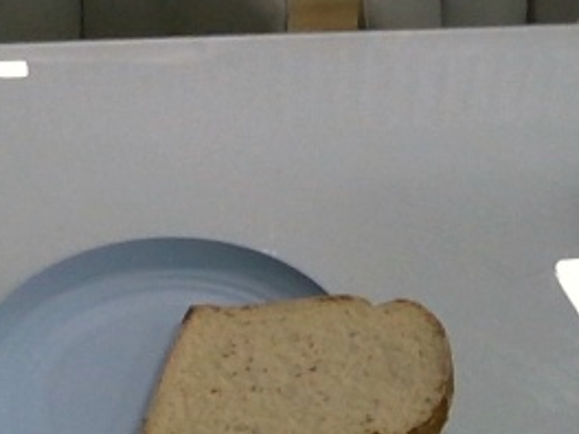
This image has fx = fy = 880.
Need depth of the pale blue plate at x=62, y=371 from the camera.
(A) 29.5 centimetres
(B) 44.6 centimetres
B

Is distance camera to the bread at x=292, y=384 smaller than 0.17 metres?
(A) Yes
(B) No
B

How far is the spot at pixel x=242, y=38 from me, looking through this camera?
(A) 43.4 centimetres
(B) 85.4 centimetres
B

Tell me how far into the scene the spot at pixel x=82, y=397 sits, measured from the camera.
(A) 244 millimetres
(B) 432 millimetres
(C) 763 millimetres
B

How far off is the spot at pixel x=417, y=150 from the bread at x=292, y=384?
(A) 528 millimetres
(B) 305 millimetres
B

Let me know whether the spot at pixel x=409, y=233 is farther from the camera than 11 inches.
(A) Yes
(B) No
A

